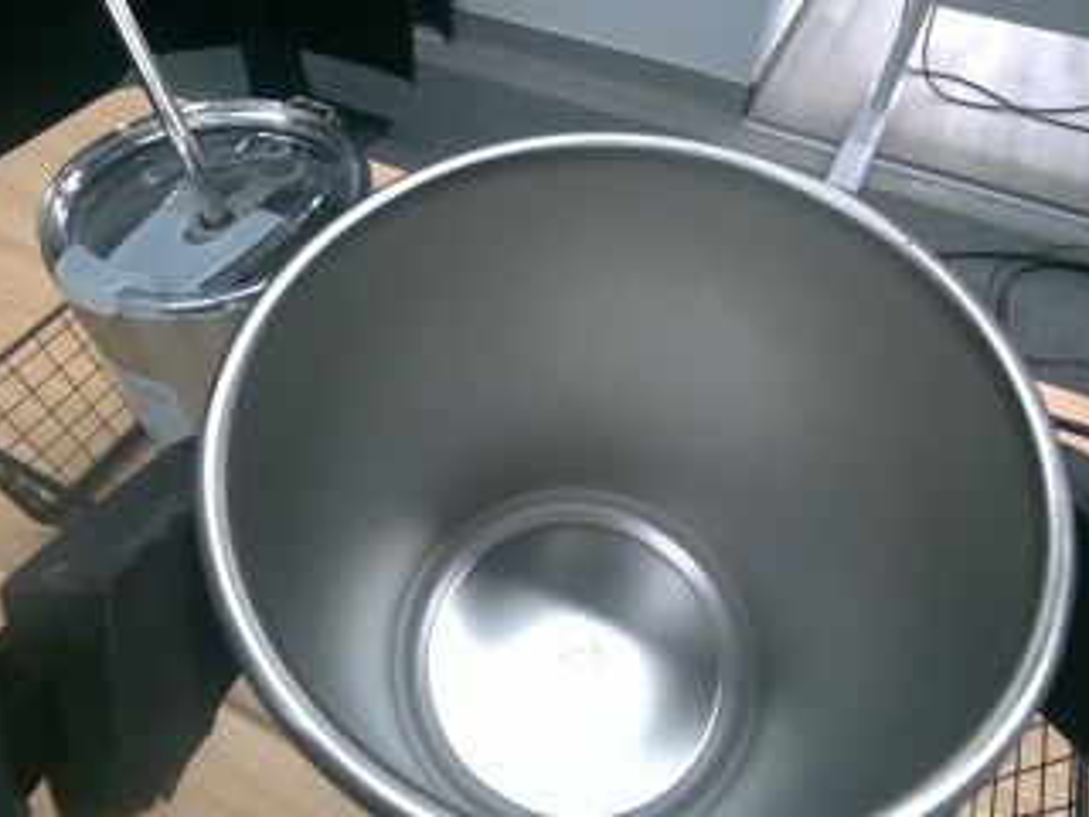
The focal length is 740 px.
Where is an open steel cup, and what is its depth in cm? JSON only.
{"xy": [641, 512], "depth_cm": 11.7}
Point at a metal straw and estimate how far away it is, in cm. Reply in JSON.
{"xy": [165, 107], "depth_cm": 18.9}
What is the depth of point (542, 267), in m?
0.093
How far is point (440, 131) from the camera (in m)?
1.631
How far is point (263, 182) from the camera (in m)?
0.210
